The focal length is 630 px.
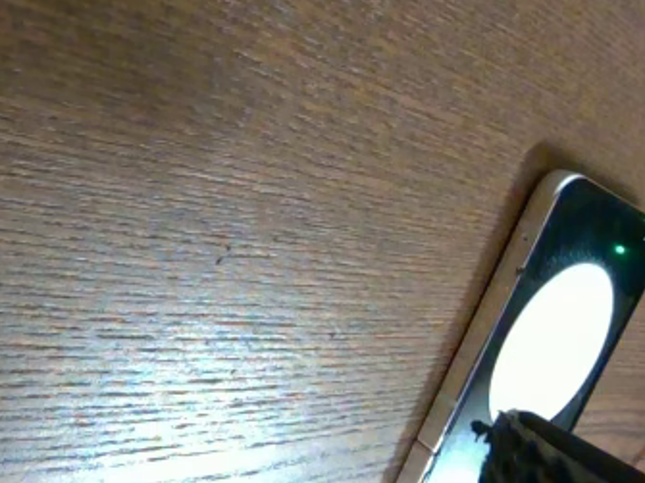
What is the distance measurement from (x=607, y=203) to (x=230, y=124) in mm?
120

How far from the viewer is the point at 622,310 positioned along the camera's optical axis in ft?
0.70

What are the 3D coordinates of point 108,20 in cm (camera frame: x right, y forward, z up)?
(-3.2, 9.0, 3.4)

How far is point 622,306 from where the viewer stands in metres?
0.21

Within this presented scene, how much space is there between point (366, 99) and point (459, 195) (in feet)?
0.14

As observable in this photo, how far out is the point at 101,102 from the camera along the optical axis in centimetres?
9.3

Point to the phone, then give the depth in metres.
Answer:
(580,301), 0.195 metres

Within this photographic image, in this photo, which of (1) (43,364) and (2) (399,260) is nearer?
(1) (43,364)

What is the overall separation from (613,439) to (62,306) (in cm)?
24.3

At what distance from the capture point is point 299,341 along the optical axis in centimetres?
14.0

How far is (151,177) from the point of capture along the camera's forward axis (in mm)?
103

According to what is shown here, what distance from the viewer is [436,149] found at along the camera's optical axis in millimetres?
148

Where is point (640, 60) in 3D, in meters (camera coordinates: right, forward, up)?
(0.088, 0.192, 0.051)

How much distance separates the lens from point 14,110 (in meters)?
0.09

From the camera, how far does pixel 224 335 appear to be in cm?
12.5

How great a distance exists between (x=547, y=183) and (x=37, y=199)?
5.07 inches

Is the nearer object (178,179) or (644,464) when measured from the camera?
(178,179)

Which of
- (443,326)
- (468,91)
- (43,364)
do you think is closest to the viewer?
(43,364)
